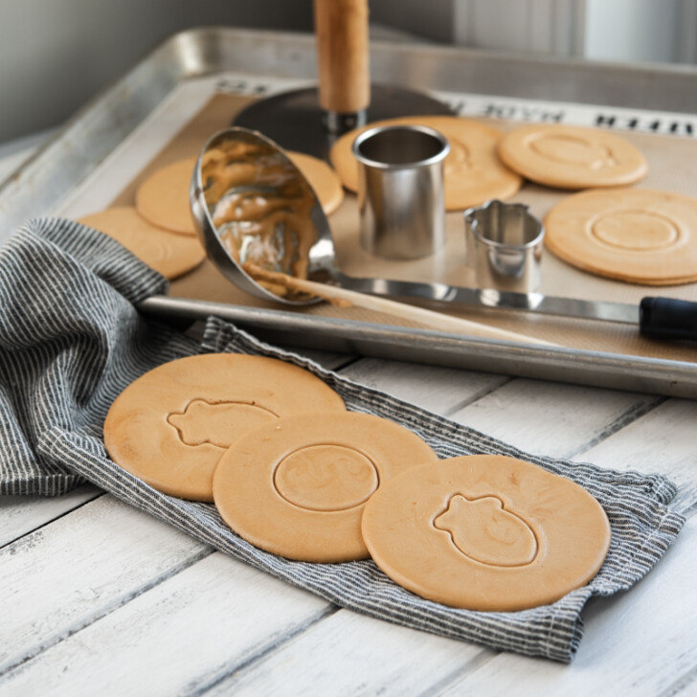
From the camera, the stainless steel ladle at <301, 234> is more distant than the round caramel disc at <486, 533> by seven inches.
The difference in camera distance, the surface at <387, 188> minus the surface at <134, 522>, is six inches.
The round metal cookie cutter at <505, 246> sits twenty-nine inches from the camera.
Taking depth into account, the round metal cookie cutter at <505, 246> and the round caramel disc at <486, 533> are seven inches apart.
distance from the stainless steel ladle at <301, 234> to the surface at <158, 577> is roughly nine inches
The actual distance between the surface at <241, 505> and the surface at <134, 522> is close to two inches.
The depth of the surface at <241, 505> is twenty-five inches.
